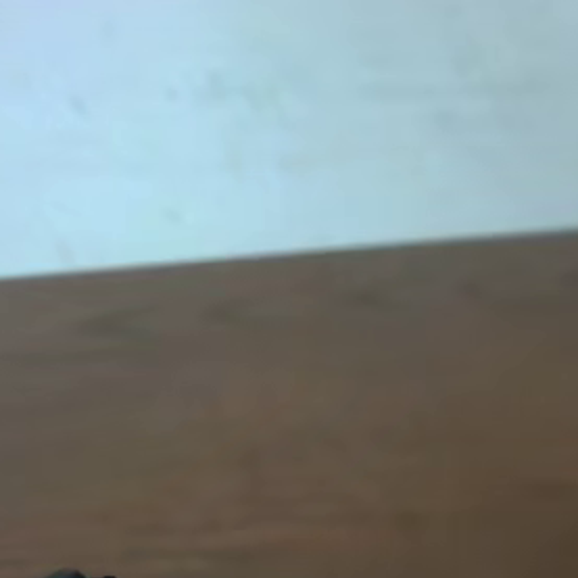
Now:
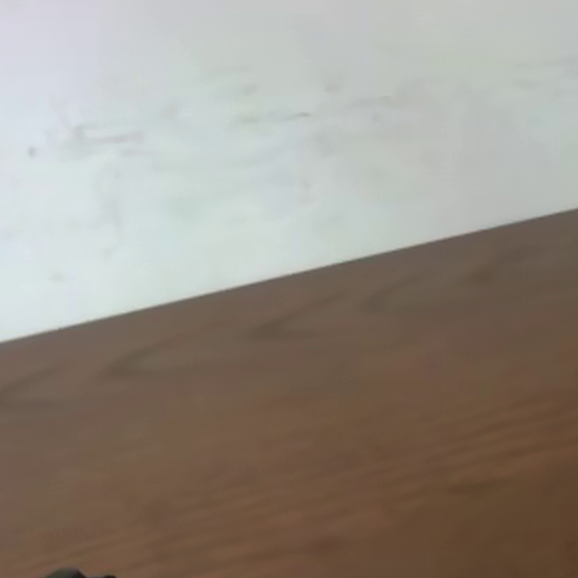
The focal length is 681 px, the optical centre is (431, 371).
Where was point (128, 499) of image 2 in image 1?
[222, 440]
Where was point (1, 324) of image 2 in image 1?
[117, 252]
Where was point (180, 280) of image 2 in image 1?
[286, 236]
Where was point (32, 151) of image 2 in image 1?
[173, 93]
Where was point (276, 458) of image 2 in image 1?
[363, 425]
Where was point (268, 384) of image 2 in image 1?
[360, 352]
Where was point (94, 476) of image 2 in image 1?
[192, 413]
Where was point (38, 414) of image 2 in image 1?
[144, 344]
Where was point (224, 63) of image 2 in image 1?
[364, 32]
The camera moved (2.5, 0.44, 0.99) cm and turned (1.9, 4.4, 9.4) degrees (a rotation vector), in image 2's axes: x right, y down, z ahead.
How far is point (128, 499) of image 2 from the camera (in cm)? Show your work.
In image 1: (222, 440)
Lens distortion: small
Without the rotation = (222, 440) rotated by (-1.9, -4.4, -9.4) degrees = (179, 504)
Disparity in x = 179 - 128 = 51 px
Pixels from centre = 179 - 431 = -252 px
Depth = (focal length * move right - pixels from centre * move ahead) / disparity = (681 * 2.5 - (-252) * 0.99) / 51 = (1702.5 - (-249.48)) / 51 = 1951.98 / 51 = 38.3 cm
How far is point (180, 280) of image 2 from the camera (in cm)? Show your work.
In image 1: (286, 236)
Lens distortion: small
Without the rotation = (286, 236) rotated by (-1.9, -4.4, -9.4) degrees = (213, 287)
Disparity in x = 213 - 180 = 33 px
Pixels from centre = 213 - 431 = -218 px
Depth = (focal length * move right - pixels from centre * move ahead) / disparity = (681 * 2.5 - (-218) * 0.99) / 33 = (1702.5 - (-215.82)) / 33 = 1918.32 / 33 = 58.1 cm
